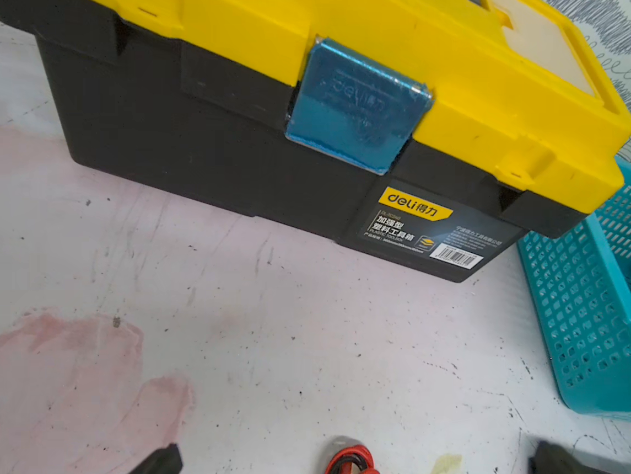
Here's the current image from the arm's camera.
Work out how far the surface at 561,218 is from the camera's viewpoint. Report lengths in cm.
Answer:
Roughly 23.3 cm from the viewpoint.
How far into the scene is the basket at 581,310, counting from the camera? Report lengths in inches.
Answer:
It's about 11.3 in away.
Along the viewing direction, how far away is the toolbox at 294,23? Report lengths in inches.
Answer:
Looks like 7.0 in.
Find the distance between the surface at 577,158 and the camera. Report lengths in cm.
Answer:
Roughly 20.7 cm from the viewpoint.
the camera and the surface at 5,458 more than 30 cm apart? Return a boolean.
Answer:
false
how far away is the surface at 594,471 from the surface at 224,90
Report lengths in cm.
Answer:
Roughly 34.6 cm.
